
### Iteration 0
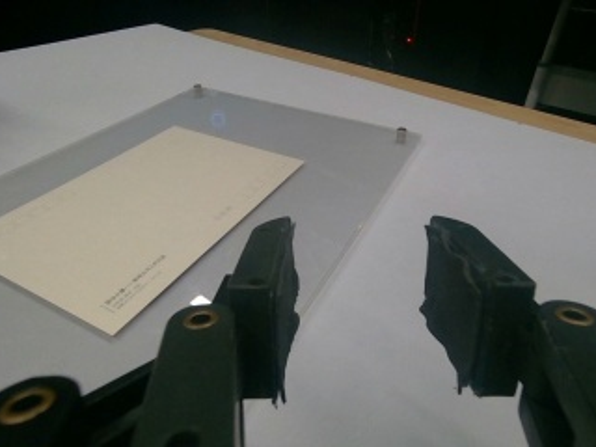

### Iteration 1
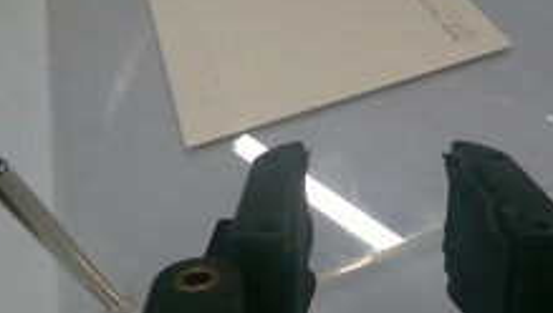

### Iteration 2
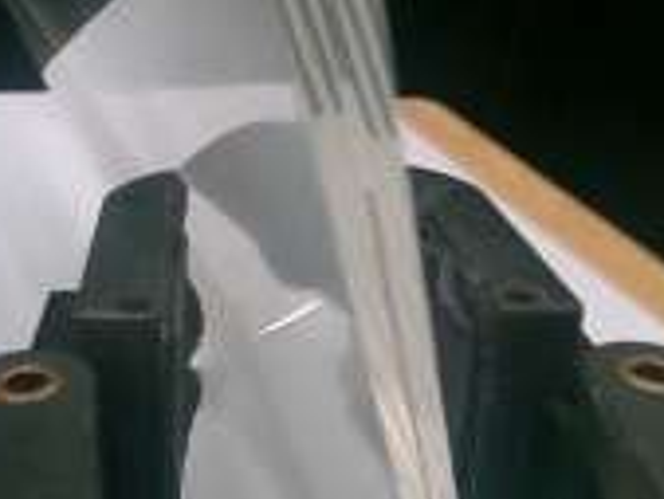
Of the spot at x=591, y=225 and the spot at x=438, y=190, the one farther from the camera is the spot at x=591, y=225.
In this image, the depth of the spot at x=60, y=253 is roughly 47 cm.
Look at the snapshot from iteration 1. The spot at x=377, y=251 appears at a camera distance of 16 cm.
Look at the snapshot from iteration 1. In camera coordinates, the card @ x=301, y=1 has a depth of 25 cm.
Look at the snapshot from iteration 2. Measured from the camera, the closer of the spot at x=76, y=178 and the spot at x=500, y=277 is the spot at x=500, y=277.
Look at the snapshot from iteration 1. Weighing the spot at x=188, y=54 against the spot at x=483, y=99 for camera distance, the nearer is the spot at x=483, y=99.
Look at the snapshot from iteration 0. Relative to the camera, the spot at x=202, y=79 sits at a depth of 47 cm.
